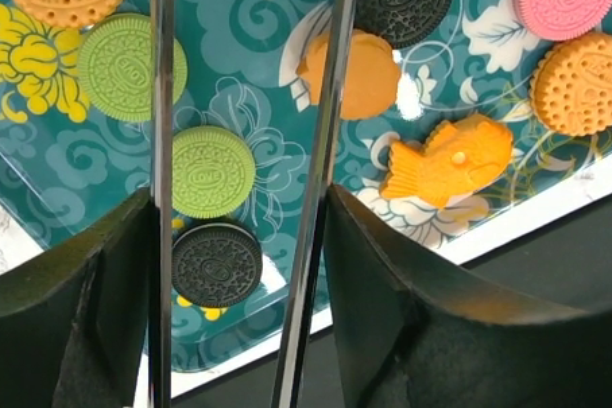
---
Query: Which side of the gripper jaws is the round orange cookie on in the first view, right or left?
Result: Right.
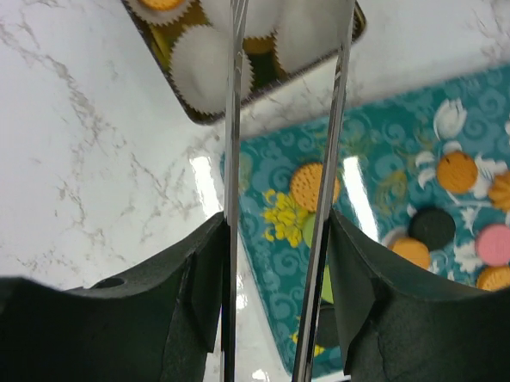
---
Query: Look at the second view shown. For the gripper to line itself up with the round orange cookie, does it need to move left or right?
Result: Right.
